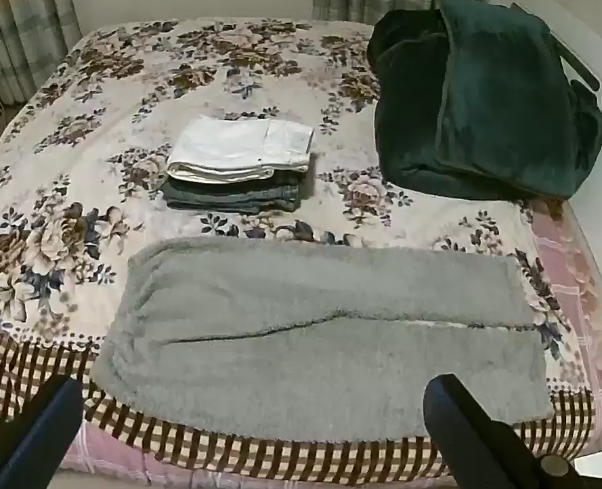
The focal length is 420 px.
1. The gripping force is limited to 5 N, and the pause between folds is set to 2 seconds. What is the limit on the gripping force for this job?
5 N
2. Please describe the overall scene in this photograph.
A grey, fleecy piece of fabric lies folded in the foreground on a floral bedspread with a checked border. Behind it are a small stack of folded white and dark fabric items and, to the right, a large dark green bundle of soft material. Dark gripper parts are visible at the lower left and lower right edges.
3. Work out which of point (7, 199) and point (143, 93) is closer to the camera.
Point (7, 199)
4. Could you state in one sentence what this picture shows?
The picture shows a folded grey fabric item, a small stack of folded fabric and a dark green bundle resting on a floral bedspread, with dark gripper parts at the lower edges.
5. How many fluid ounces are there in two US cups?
16 US fluid ounces
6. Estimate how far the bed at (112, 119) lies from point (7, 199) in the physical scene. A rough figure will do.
Around 42 centimetres
